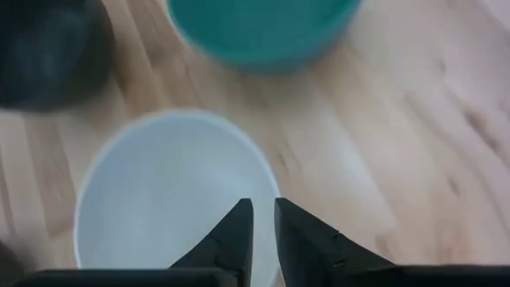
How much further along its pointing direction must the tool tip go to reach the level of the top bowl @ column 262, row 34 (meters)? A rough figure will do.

0.19 m.

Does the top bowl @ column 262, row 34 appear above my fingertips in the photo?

Yes.

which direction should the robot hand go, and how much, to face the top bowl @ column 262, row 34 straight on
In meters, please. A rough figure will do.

Right 0.01 m, up 0.07 m.

